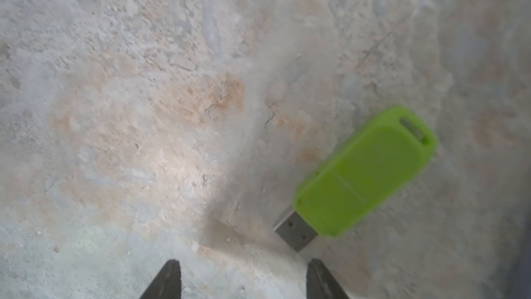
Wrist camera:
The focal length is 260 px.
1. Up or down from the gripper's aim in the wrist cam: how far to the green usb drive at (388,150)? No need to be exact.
Up 2 inches.
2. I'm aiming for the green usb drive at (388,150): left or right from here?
Right.
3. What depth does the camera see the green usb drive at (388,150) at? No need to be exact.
3 inches.
